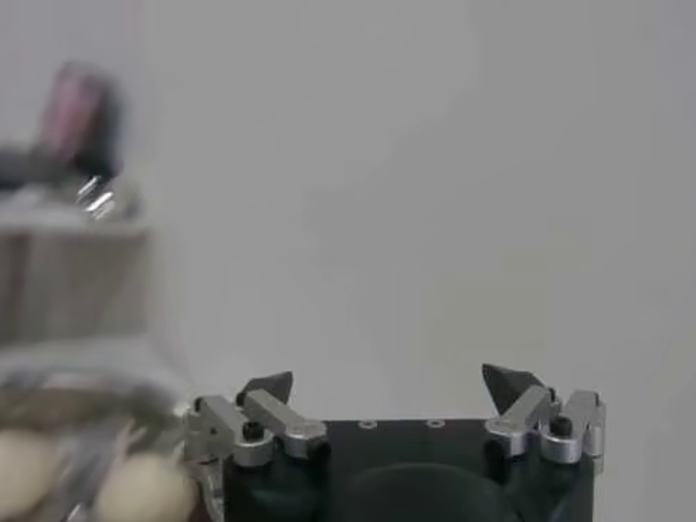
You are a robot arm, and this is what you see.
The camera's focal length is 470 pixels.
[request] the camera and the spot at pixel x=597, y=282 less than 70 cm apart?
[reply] Yes.
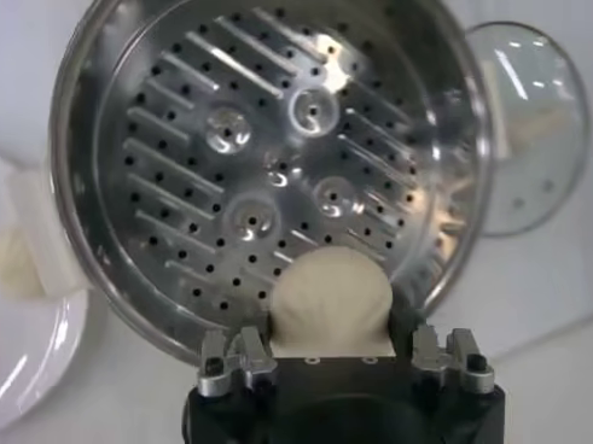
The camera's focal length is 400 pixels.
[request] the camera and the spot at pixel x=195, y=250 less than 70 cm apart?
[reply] Yes.
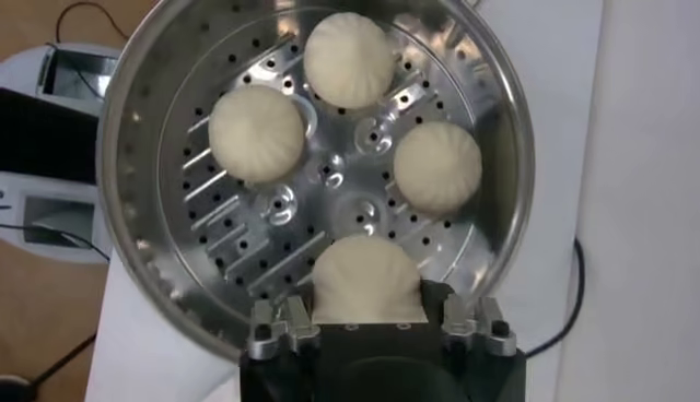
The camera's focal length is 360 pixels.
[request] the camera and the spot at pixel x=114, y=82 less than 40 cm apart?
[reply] Yes.
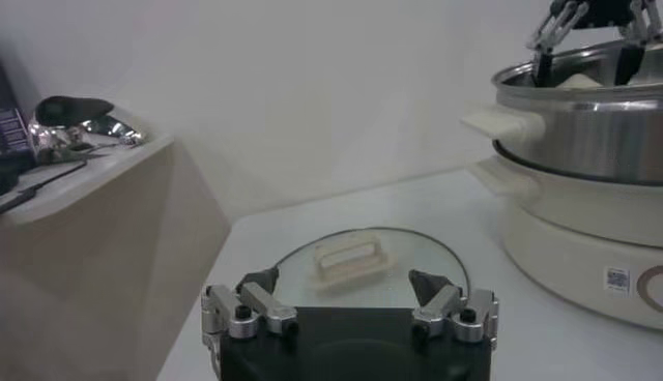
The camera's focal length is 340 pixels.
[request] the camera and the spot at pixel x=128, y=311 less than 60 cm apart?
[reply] No.
